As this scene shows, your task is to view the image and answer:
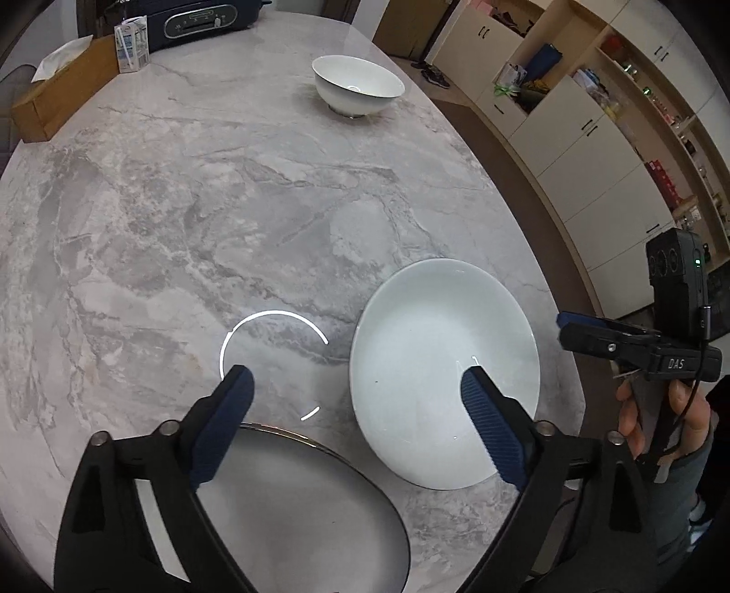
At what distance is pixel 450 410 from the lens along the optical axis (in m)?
0.22

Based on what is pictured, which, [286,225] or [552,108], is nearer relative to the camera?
[286,225]

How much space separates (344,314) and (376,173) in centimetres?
16.6

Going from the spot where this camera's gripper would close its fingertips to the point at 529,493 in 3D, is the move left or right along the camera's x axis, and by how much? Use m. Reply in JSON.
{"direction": "right", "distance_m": 0.040}

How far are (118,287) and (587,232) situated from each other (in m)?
2.64

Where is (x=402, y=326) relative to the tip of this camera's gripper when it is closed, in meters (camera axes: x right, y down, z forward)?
(0.038, -0.009, 0.097)

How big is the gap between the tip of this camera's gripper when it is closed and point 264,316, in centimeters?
10.3

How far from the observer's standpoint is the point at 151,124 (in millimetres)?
228

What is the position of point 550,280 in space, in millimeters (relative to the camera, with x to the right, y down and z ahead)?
(1357, -100, 1638)

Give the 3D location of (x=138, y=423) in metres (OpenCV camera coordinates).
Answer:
(-0.160, 0.095, 0.146)

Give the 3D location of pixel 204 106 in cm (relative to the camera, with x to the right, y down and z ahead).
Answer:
(-18.8, -23.3, 25.7)

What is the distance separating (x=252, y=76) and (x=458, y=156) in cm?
32.5

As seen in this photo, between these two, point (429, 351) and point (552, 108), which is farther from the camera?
point (552, 108)

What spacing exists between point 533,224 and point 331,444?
2196 millimetres

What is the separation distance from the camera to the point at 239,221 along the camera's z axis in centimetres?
22.4

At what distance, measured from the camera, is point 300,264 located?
228 millimetres

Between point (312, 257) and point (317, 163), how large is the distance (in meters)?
0.11

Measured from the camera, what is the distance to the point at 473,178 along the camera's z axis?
0.35 meters

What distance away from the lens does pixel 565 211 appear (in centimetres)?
184.9

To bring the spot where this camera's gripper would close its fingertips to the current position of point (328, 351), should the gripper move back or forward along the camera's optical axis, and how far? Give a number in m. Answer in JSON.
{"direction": "forward", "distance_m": 0.080}

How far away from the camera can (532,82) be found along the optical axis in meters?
1.66

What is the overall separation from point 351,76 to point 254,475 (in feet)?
1.48

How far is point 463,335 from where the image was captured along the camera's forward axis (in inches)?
9.41

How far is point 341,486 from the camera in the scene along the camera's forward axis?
17.7cm

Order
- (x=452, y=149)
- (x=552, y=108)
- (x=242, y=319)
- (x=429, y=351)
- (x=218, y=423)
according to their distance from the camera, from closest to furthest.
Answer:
1. (x=218, y=423)
2. (x=242, y=319)
3. (x=429, y=351)
4. (x=452, y=149)
5. (x=552, y=108)

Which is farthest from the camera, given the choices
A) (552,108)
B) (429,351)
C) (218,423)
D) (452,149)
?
(552,108)

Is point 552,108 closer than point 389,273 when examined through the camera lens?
No
